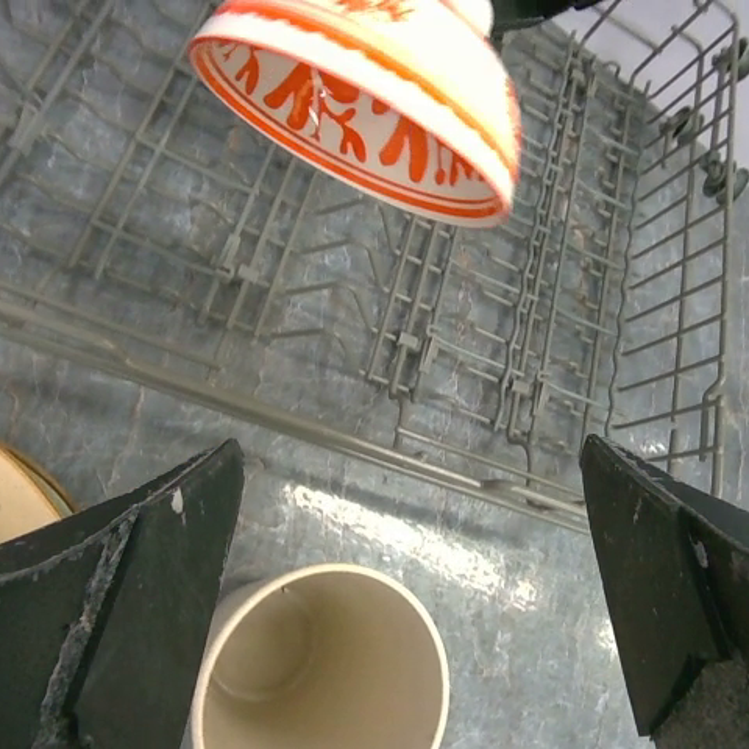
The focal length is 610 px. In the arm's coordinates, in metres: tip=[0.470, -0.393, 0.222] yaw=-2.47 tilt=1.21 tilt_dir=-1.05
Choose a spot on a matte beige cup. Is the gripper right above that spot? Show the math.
Matte beige cup: pixel (326, 656)
Spot straight below the gripper: (275, 516)
Error right in the image: about 0.028 m
Error up in the image: about -0.071 m
Image right, in the arm's axes = (cos(yaw), sin(yaw)) = (cos(-2.47), sin(-2.47)) = (-0.783, -0.622)
Image up, in the arm's axes = (-sin(yaw), cos(yaw)) = (0.622, -0.783)
Move = error right * image right + error up * image up = 0.028 * (-0.783, -0.622) + (-0.071) * (0.622, -0.783) = (-0.066, 0.038) m
Target = tip + move = (0.470, -0.393) + (-0.066, 0.038) = (0.404, -0.355) m
Length of the move = sqrt((-0.066)^2 + 0.038^2) = 0.076 m
Lined up (within 0.02 m)? 0.076 >= 0.02, so no
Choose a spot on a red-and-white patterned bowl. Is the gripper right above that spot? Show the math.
Red-and-white patterned bowl: pixel (389, 92)
Spot straight below the gripper: (275, 516)
Error right in the image: about -0.012 m (measured parallel to the ground, though from here the point appears right of the landing spot)
Error up in the image: about 0.090 m
Image right, in the arm's axes = (cos(yaw), sin(yaw)) = (cos(-2.47), sin(-2.47)) = (-0.783, -0.622)
Image up, in the arm's axes = (-sin(yaw), cos(yaw)) = (0.622, -0.783)
Move = error right * image right + error up * image up = -0.012 * (-0.783, -0.622) + 0.090 * (0.622, -0.783) = (0.065, -0.063) m
Target = tip + move = (0.470, -0.393) + (0.065, -0.063) = (0.535, -0.456) m
Length of the move = sqrt(0.065^2 + (-0.063)^2) = 0.091 m
Lined up (within 0.02 m)? 0.091 >= 0.02, so no
